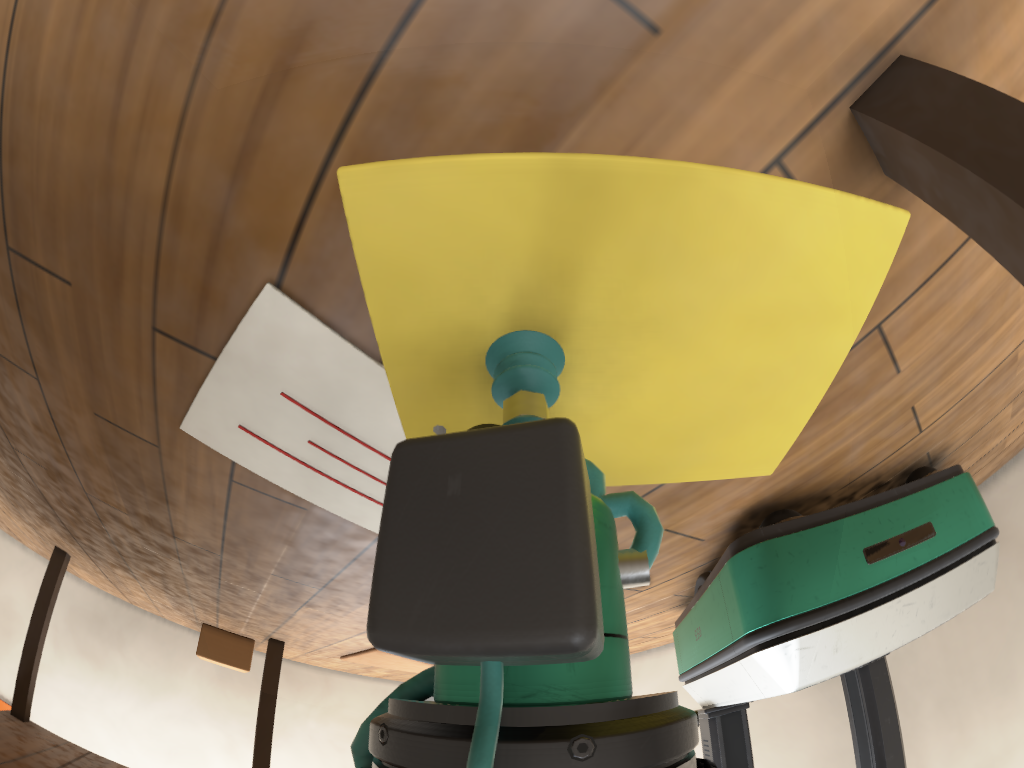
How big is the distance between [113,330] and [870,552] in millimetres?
848

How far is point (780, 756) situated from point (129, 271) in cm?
160.7

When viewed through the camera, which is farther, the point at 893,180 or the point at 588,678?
the point at 893,180

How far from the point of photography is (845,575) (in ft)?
1.254

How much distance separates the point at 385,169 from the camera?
0.092 meters

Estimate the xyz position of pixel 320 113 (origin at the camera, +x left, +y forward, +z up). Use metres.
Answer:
(0.098, 0.178, 0.139)

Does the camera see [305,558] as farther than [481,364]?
Yes

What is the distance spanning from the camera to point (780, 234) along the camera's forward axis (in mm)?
101

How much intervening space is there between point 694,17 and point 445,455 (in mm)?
226

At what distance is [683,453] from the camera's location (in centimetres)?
17.1

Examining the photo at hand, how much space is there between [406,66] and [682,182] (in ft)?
0.512

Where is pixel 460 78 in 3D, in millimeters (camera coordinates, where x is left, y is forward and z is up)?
(25, 173, 147)

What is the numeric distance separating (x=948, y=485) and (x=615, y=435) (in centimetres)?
66.8

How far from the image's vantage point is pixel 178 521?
1.747ft

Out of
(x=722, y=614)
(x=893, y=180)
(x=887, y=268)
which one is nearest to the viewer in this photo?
(x=887, y=268)

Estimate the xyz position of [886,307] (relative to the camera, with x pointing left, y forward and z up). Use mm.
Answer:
(-314, 267, 64)

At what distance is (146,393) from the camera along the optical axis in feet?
1.056

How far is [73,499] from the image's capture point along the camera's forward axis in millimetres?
533

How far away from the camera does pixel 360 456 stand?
1.256ft

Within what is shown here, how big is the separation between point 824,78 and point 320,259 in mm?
318

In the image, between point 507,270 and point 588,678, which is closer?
point 588,678

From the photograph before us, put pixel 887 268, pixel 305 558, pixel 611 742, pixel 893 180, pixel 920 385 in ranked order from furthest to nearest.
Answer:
1. pixel 305 558
2. pixel 920 385
3. pixel 893 180
4. pixel 887 268
5. pixel 611 742

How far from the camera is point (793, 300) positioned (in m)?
0.116
